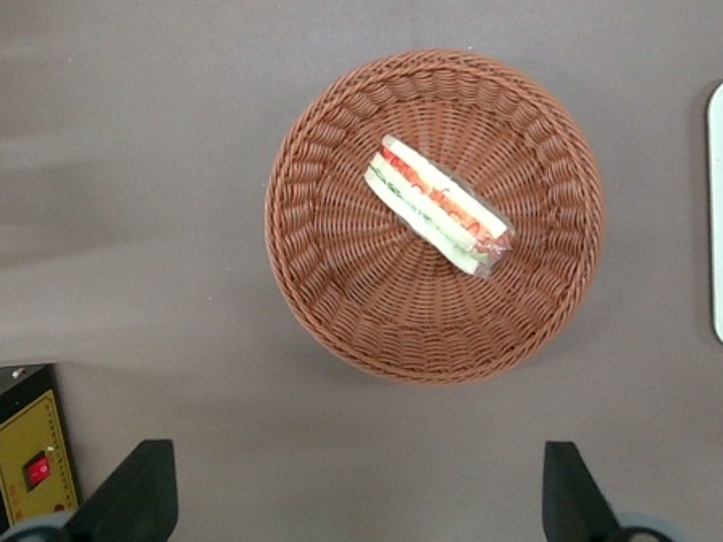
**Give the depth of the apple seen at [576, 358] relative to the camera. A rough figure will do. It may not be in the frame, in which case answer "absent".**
absent

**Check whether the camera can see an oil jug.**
no

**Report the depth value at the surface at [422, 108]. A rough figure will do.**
56 centimetres

